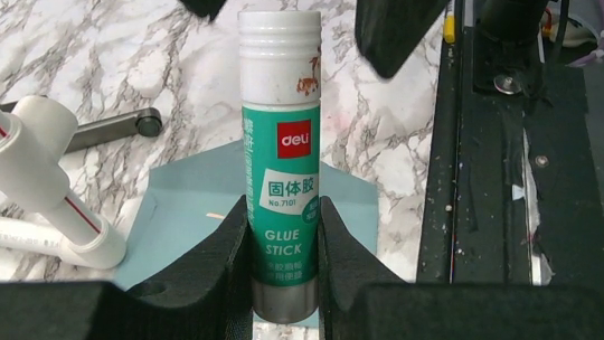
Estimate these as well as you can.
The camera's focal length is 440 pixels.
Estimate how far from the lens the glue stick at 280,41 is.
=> About 9.8 centimeters
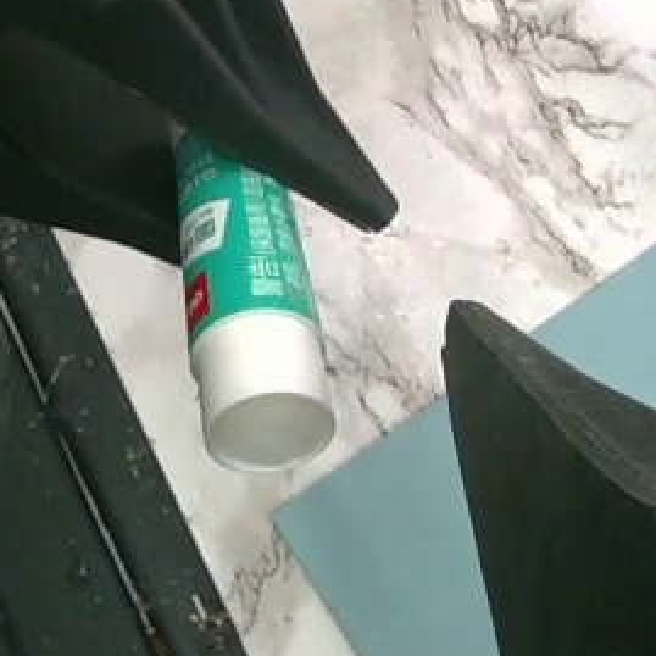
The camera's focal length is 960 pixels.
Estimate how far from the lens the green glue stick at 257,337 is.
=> About 12.7 centimeters
